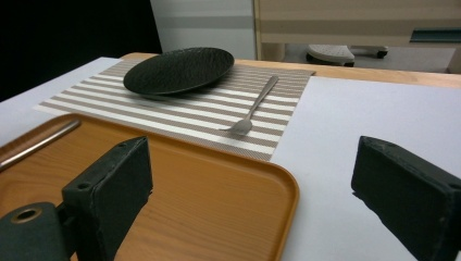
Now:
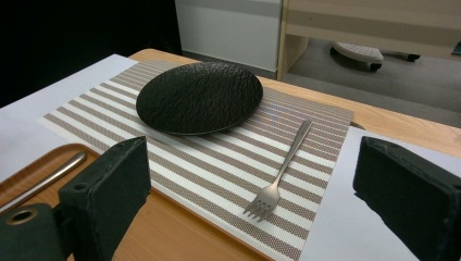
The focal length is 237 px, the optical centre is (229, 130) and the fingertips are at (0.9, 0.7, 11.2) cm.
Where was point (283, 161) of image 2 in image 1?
[253, 103]
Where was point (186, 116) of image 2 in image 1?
[168, 86]
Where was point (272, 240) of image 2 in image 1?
[247, 152]
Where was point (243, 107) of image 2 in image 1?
[217, 72]
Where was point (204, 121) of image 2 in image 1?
[185, 86]
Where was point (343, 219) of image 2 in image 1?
[306, 132]
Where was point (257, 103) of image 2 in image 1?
[229, 67]
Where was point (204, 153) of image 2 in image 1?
[186, 108]
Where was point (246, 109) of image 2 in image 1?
[220, 72]
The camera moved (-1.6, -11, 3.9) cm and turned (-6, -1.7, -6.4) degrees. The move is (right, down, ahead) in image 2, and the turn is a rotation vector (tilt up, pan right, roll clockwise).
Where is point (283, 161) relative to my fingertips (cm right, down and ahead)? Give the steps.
Match in image 1: (253, 103)
Lens distortion: small
Corrected for the turn = (253, 103) rotated by (6, 1.7, 6.4) degrees = (265, 81)
Disparity in y = 81 − 161 = -80 px
Pixels from centre = 81 − 130 = -49 px
Depth = (focal length × move down − pixels from centre × move ahead) ÷ disparity = (237 × (-11) − (-49) × 3.9) ÷ (-80) = (-2607 − (-191.1)) ÷ (-80) = -2415.9 ÷ (-80) = 30.2 cm
Right of the camera = (x − centre x) × depth ÷ focal length = (283 − 229) × 30.2 ÷ 237 = 6.9 cm
Down from the camera = (y − centre y) × depth ÷ focal length = (161 − 130) × 30.2 ÷ 237 = 4.0 cm
Offset = (right, down, depth) − fingertips = (6.9, 4.0, 30.2) − (0.9, 0.7, 11.2) = (6.0, 3.3, 19.0) cm
If I closed now, would that point be between the fingertips? no
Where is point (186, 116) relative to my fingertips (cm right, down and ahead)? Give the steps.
Match in image 1: (168, 86)
Lens distortion: small
Corrected for the turn = (168, 86) rotated by (6, 1.7, 6.4) degrees = (181, 54)
Disparity in y = 54 − 116 = -62 px
Pixels from centre = 54 − 130 = -76 px
Depth = (focal length × move down − pixels from centre × move ahead) ÷ disparity = (237 × (-11) − (-76) × 3.9) ÷ (-62) = (-2607 − (-296.4)) ÷ (-62) = -2310.6 ÷ (-62) = 37.3 cm
Right of the camera = (x − centre x) × depth ÷ focal length = (186 − 229) × 37.3 ÷ 237 = -6.8 cm
Down from the camera = (y − centre y) × depth ÷ focal length = (116 − 130) × 37.3 ÷ 237 = -2.2 cm
Offset = (right, down, depth) − fingertips = (-6.8, -2.2, 37.3) − (0.9, 0.7, 11.2) = (-7.7, -2.9, 26.1) cm
If I closed now, would that point be between the fingertips? no
